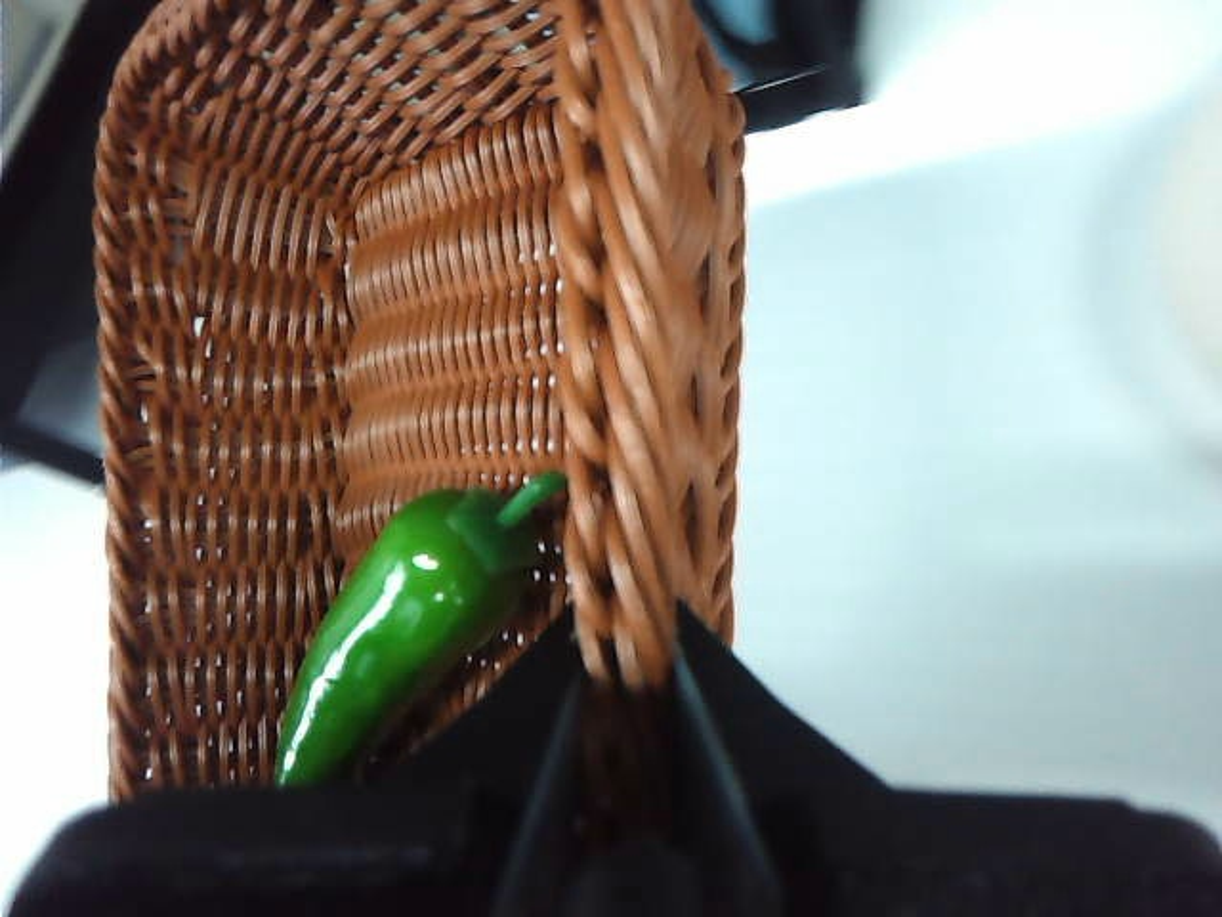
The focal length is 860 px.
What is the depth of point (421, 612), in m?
0.175
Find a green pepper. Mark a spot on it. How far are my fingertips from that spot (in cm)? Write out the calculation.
Where the fingertips would meet: at (633, 662), depth ≈ 12.3 cm
Green pepper: at (398, 627), depth ≈ 17.7 cm
Forward = object depth - fingertip depth = 17.7 - 12.3 = 5.4 cm
Right of the fingertips ≈ -4.8 cm
Down from the fingertips ≈ 0.6 cm
Straight-line distance = √(forward² + right² + down²) = √(5.4² + (-4.8)² + 0.6²) = 7.2 cm
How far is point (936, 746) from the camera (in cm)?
27.6
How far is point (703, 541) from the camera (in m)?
0.129
